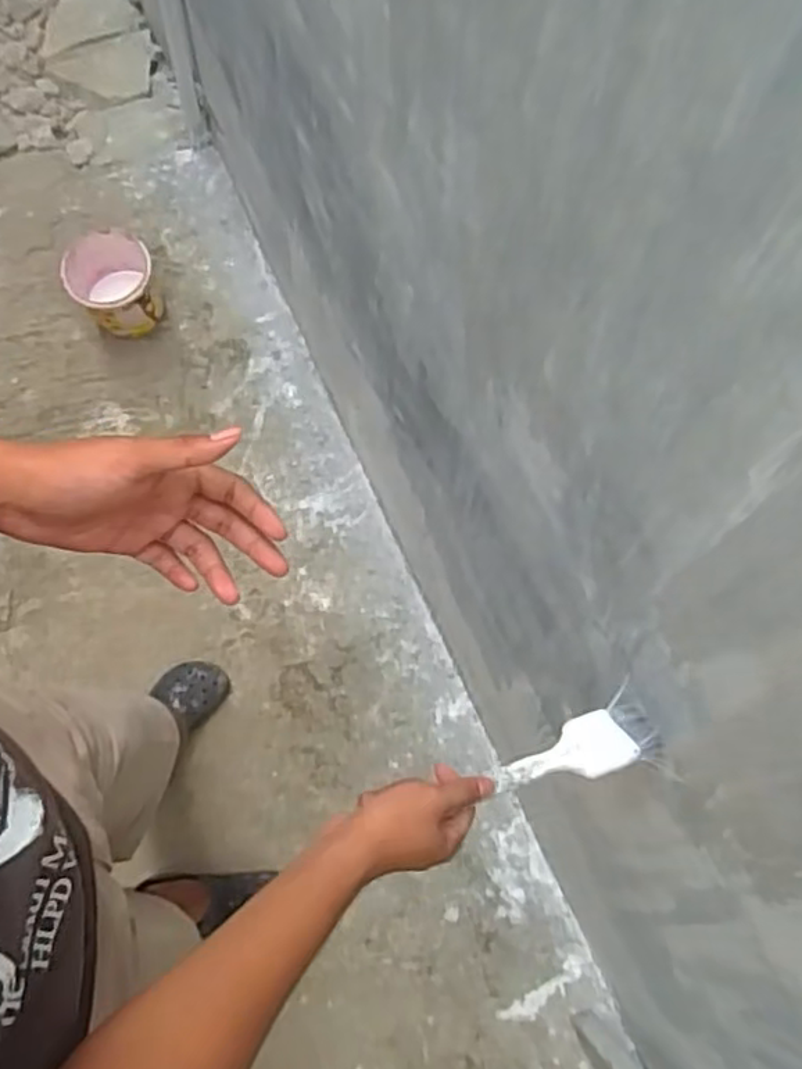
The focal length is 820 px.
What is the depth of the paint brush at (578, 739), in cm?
70.6
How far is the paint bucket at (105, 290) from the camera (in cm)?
160.5
